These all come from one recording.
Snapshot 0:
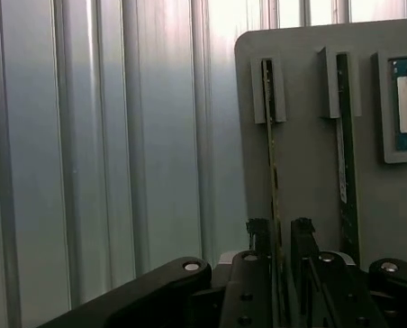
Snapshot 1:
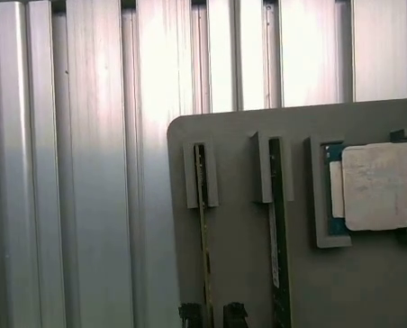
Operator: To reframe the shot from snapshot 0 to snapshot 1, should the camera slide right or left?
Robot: right
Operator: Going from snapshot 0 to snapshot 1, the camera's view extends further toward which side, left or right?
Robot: right
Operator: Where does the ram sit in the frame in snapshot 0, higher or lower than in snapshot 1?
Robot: higher
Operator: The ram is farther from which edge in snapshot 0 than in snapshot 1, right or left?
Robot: left
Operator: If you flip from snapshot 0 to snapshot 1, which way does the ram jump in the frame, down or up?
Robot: down
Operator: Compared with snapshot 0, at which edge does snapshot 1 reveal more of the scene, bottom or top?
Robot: top
